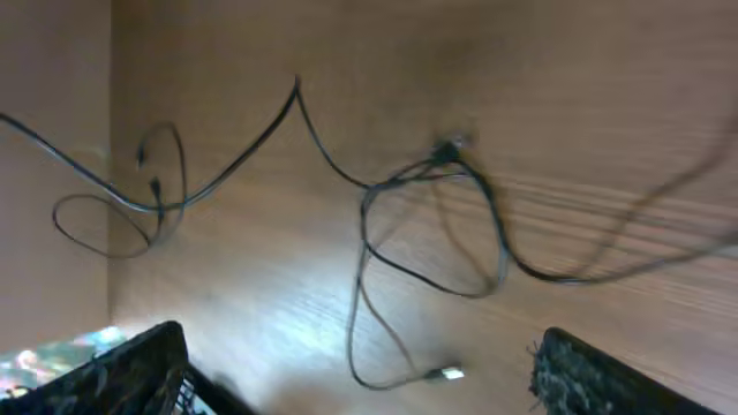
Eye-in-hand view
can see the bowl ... no
